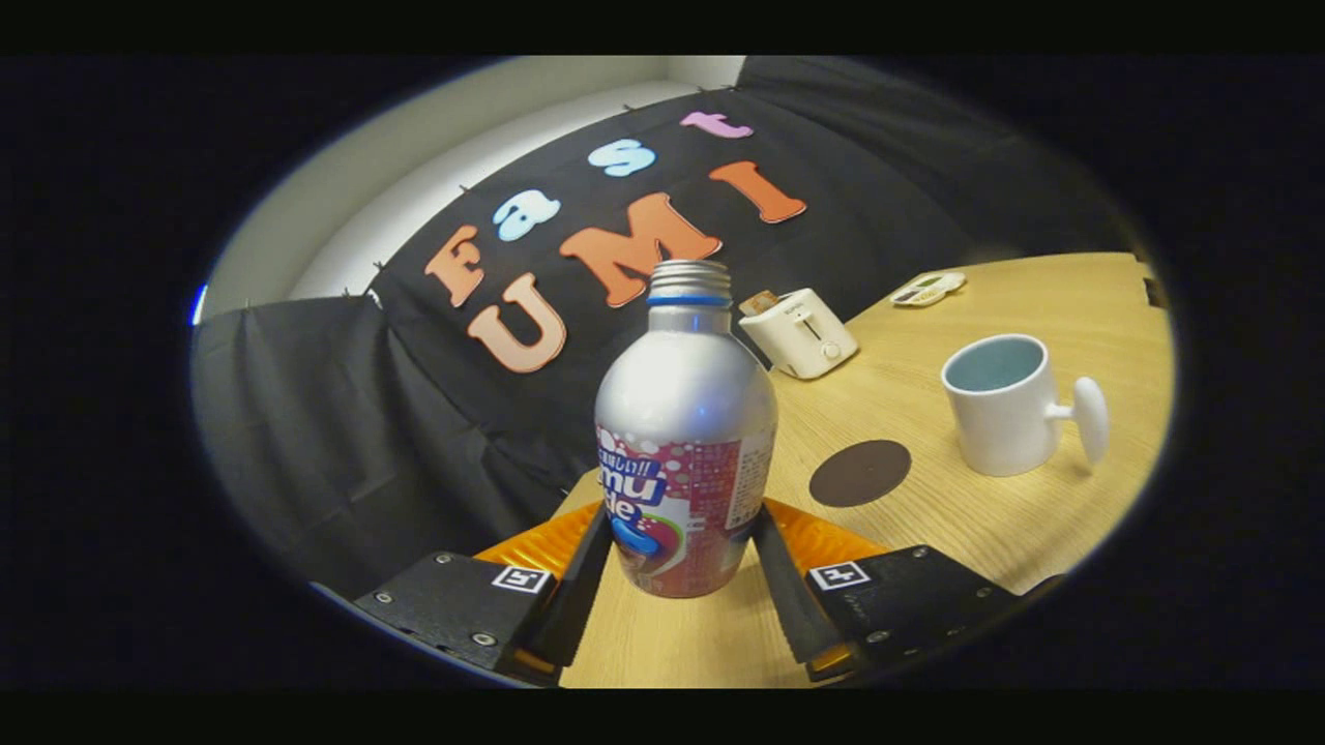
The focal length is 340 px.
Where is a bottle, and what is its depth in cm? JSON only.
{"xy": [685, 435], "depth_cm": 9.4}
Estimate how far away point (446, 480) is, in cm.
76.2
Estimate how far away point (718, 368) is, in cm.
9.9
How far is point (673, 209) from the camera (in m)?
0.695
